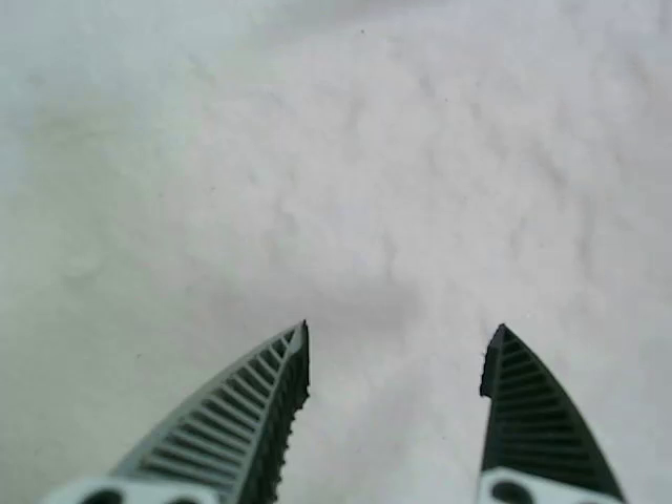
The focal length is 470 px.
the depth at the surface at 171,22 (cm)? 16.5 cm
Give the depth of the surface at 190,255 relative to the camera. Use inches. 6.3 in
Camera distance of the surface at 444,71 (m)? 0.152 m
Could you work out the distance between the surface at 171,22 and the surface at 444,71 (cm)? 9.5 cm
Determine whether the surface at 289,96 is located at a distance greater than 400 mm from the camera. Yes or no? no
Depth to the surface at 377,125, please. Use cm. 15.4 cm
